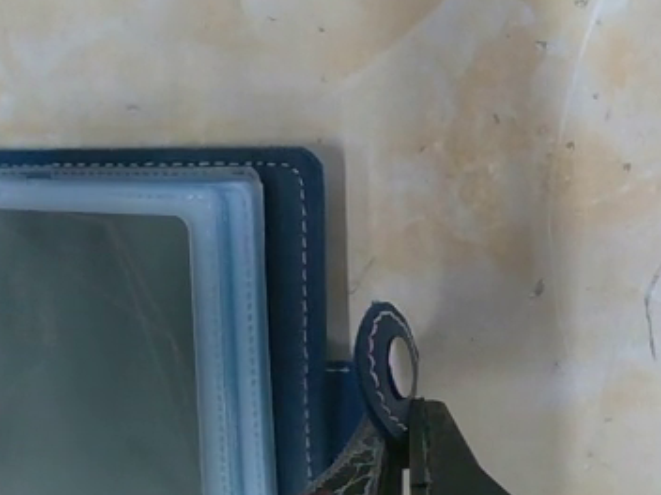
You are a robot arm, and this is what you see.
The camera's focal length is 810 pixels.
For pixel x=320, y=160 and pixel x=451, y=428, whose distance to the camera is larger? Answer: pixel x=320, y=160
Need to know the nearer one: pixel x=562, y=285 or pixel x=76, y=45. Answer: pixel x=562, y=285
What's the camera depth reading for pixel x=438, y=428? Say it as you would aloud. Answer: twelve centimetres
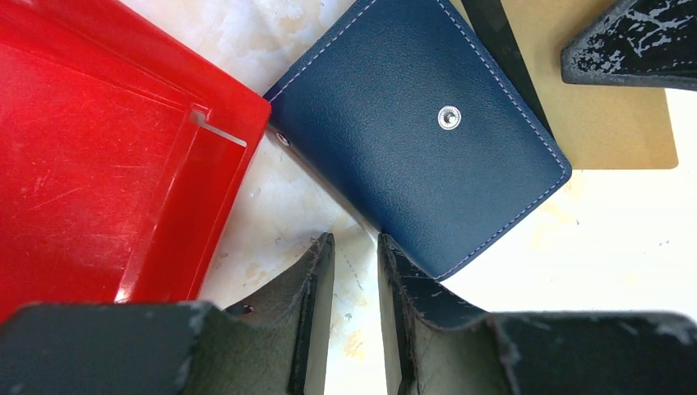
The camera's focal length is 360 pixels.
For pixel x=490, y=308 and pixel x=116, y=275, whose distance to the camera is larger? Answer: pixel x=490, y=308
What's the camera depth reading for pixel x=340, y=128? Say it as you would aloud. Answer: thirteen centimetres
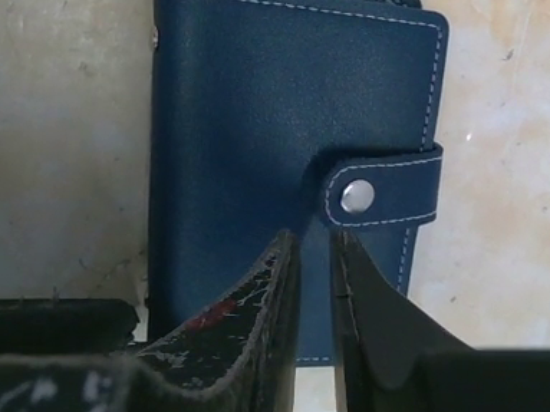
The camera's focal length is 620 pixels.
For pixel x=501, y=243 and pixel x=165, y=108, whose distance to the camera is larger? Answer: pixel x=501, y=243
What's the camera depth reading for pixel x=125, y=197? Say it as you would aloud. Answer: eighteen centimetres
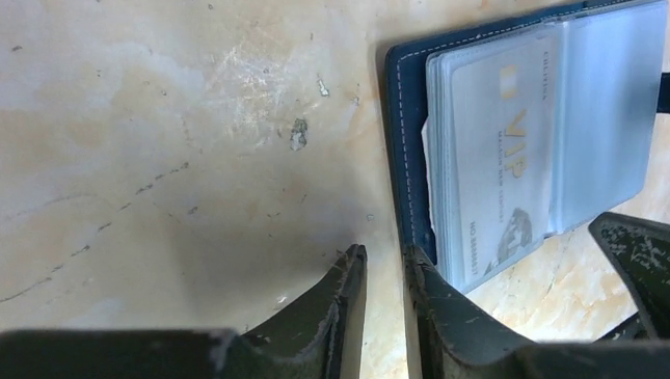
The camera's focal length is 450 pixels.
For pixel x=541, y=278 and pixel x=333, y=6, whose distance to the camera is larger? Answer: pixel x=541, y=278
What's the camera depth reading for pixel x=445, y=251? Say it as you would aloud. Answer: sixteen centimetres
